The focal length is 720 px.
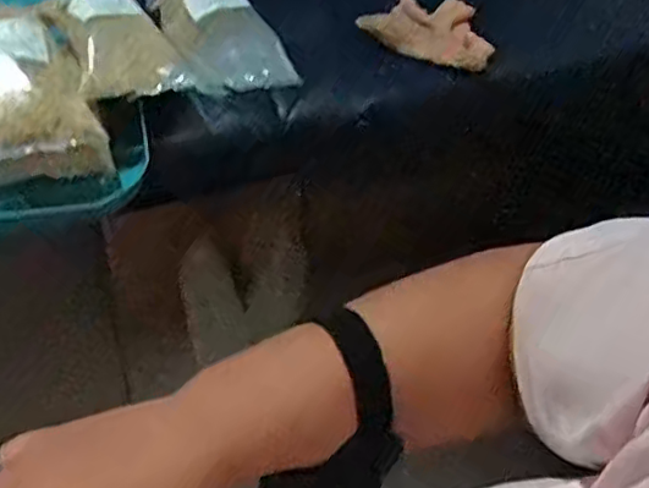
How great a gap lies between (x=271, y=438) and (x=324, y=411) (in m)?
0.030

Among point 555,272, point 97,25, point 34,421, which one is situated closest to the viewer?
point 555,272

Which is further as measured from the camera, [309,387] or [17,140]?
[17,140]

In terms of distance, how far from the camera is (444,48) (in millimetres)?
687

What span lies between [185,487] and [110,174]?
0.852 ft

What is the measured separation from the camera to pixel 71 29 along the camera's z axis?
1.949 feet

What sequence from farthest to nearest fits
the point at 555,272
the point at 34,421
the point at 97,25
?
the point at 34,421, the point at 97,25, the point at 555,272

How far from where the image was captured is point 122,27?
58.9 cm

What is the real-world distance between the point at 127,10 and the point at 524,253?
0.393m

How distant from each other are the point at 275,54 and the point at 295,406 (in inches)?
14.82

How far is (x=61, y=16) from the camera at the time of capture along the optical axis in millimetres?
609

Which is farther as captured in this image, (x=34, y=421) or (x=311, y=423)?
(x=34, y=421)

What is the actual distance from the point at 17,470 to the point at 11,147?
0.775 ft

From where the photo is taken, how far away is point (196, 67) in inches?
24.89

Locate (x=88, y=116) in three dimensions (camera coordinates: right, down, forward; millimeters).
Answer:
(-174, -94, 536)

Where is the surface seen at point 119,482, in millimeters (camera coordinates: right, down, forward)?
(-99, 115, 355)

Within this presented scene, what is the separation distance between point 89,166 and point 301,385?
0.838ft

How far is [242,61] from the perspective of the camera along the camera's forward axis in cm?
64.3

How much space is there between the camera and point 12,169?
52.0 centimetres

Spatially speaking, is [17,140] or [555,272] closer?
[555,272]

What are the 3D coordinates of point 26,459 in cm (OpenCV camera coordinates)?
(-14.6, 10.6, 36.2)

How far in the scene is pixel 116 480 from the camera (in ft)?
1.164

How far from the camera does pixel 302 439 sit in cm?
38.1
